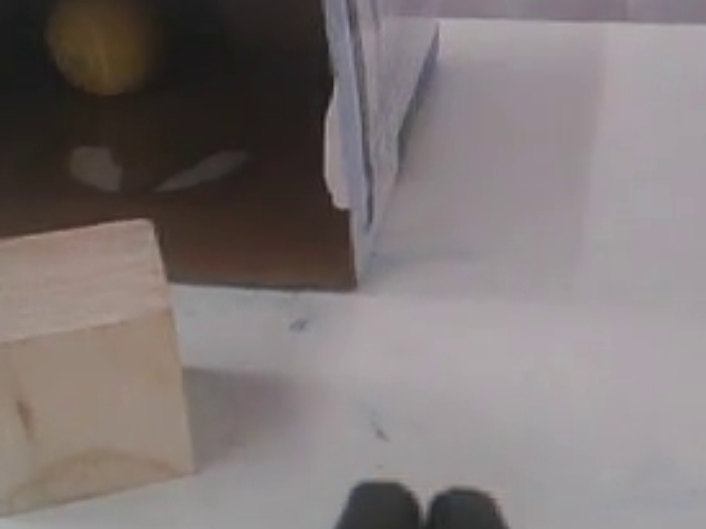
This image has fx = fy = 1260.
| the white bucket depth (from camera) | not in view |
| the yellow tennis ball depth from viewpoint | 62.9 centimeters |
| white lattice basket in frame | 0 |
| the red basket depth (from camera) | red basket not visible |
